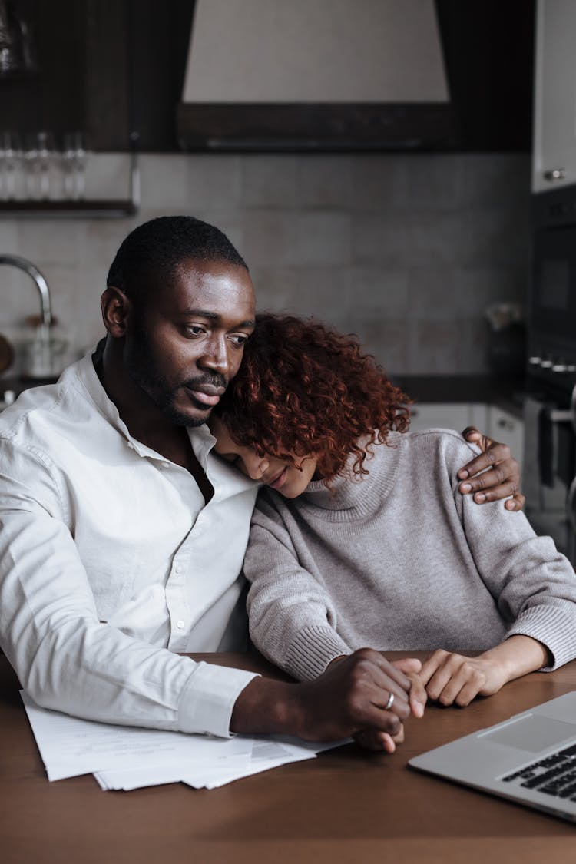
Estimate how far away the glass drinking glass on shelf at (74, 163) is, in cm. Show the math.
Opposite edges: (73, 135), (73, 200)
Actual span ≈ 23.5 cm
Span in the image = 200 − 135 = 65 px
Focal length ≈ 1020 px
Depth = focal length × actual span ÷ span in the image = 1020 × 23.5 ÷ 65 = 368.8 cm
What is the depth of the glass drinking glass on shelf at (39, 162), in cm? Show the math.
Opposite edges: (38, 132), (38, 200)
Actual span ≈ 24.3 cm
Span in the image = 200 − 132 = 68 px
Depth = focal length × actual span ÷ span in the image = 1020 × 24.3 ÷ 68 = 364.5 cm
